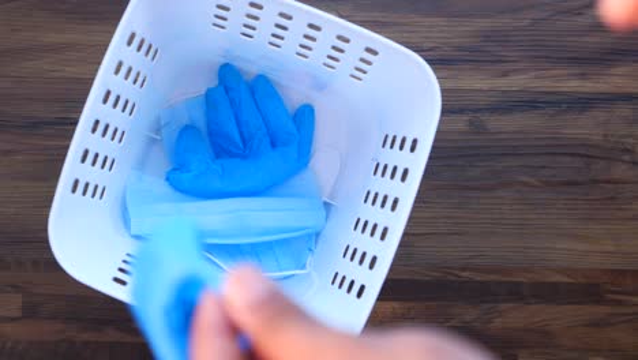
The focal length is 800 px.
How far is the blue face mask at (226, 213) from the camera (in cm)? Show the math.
Opposite edges: (126, 208), (325, 208)
Real size: about 24.1 cm
Size in pixels = 325 - 126 = 199 px
Depth = focal length * real size / size in pixels = 800 * 24.1 / 199 = 96.9 cm
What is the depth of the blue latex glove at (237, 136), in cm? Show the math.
Opposite edges: (267, 77), (191, 195)
Real size: about 17.6 cm
Size in pixels = sqrt((267 - 191)^2 + (195 - 77)^2) = 140 px
Depth = focal length * real size / size in pixels = 800 * 17.6 / 140 = 100.6 cm
